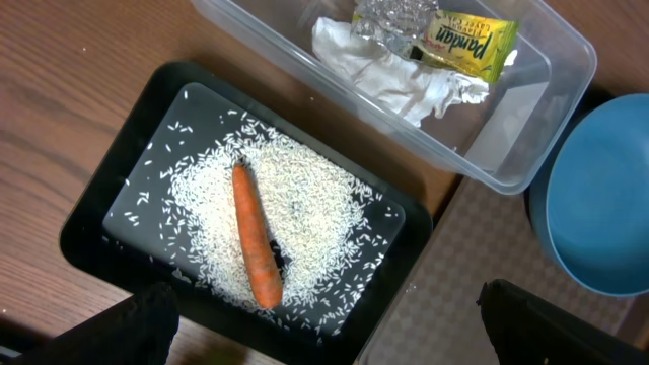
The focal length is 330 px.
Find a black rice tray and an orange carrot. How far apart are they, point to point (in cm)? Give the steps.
Black rice tray: at (132, 236), depth ≈ 29.7 cm
Orange carrot: at (265, 278), depth ≈ 29.2 cm
Offset in the image plane ≈ 12.7 cm
Depth offset = 29.7 − 29.2 = 0.5 cm
Total distance = √(offset in the image plane² + depth offset²) = √(12.7² + 0.5²) = 12.7 cm
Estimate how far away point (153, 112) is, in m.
0.281
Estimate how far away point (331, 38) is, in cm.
28.9
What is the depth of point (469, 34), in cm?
26.6
